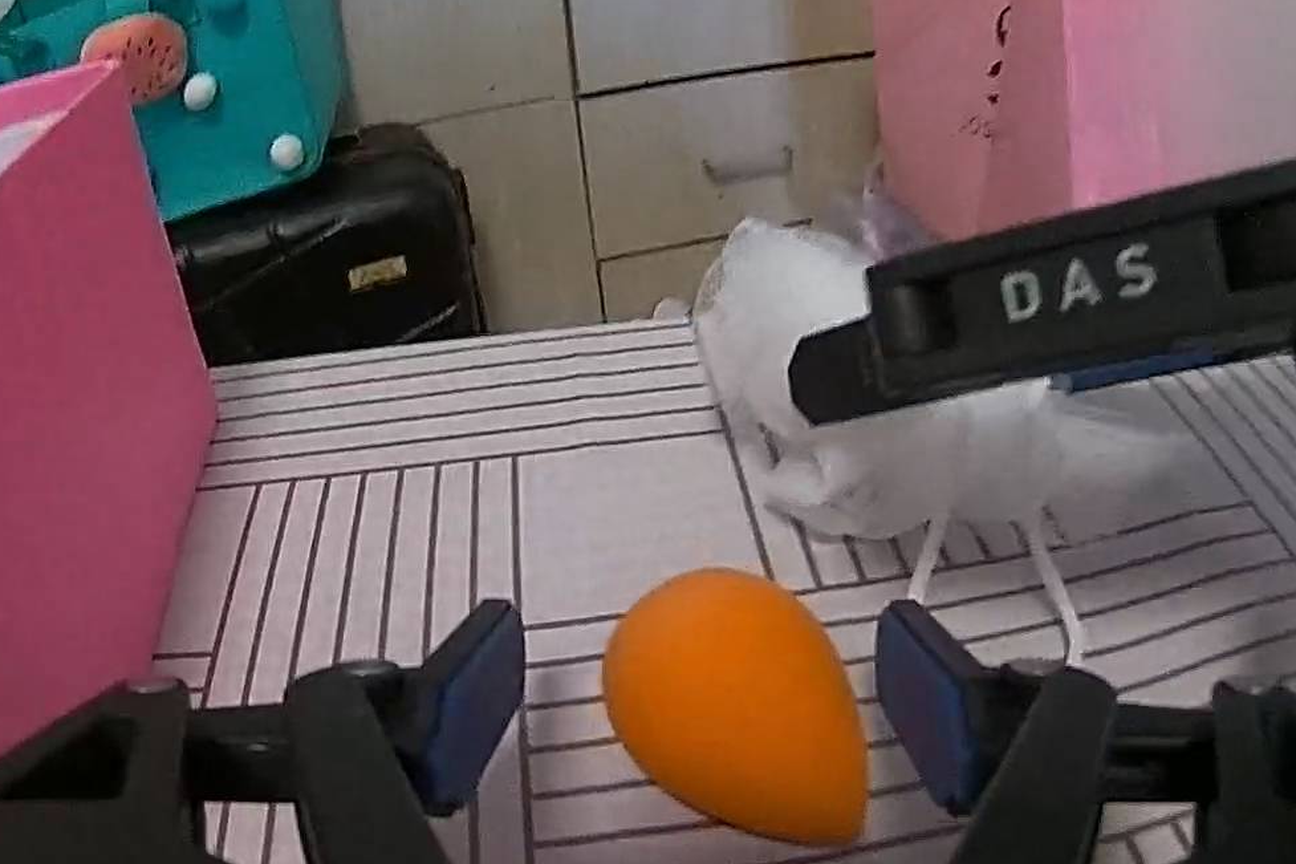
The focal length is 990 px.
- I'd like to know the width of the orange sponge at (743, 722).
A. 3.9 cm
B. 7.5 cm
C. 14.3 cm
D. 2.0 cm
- A.
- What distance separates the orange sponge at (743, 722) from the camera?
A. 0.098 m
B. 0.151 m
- B.
